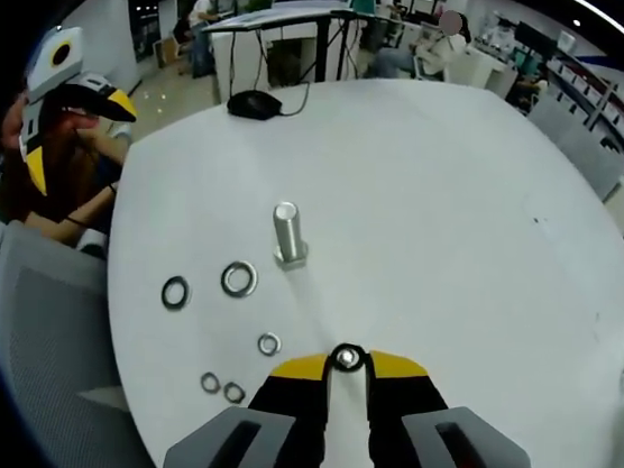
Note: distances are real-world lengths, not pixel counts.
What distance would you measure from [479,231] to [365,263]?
0.520 ft

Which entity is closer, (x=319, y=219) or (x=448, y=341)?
(x=448, y=341)

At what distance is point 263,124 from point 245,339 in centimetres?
32.1

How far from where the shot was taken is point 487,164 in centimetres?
31.8

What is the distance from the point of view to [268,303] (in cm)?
19.9

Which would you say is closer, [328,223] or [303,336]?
[303,336]

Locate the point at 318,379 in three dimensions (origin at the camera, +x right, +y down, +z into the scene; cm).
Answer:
(0.1, 5.4, 7.7)

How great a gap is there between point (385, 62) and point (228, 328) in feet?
7.234

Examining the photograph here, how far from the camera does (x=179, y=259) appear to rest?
0.735 feet

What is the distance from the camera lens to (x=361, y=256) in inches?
8.77

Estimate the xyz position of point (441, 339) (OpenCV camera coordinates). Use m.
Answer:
(0.115, 0.094, 0.175)

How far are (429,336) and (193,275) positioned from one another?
0.230 meters

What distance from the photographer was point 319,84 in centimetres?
45.1

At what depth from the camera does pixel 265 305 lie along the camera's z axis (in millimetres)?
198

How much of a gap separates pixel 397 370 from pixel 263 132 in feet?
1.161

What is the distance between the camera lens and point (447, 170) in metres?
0.299

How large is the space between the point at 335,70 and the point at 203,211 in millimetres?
2021

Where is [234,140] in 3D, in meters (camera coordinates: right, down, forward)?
(-0.122, -0.143, 0.333)

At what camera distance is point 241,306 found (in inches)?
7.78

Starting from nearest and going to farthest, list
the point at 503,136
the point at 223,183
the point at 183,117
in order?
the point at 223,183, the point at 503,136, the point at 183,117

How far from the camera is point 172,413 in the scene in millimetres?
139

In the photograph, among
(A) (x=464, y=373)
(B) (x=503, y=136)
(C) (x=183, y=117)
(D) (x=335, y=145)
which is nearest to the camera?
(A) (x=464, y=373)

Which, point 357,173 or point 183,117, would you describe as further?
point 183,117
